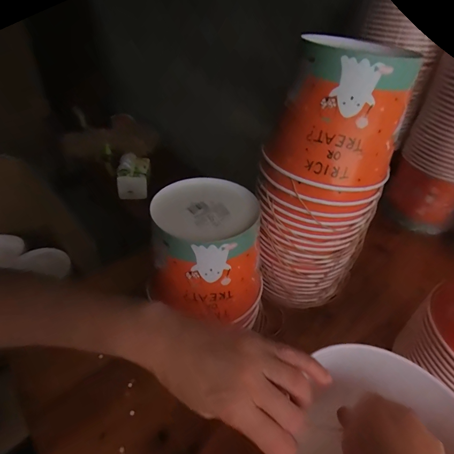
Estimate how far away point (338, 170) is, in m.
0.351
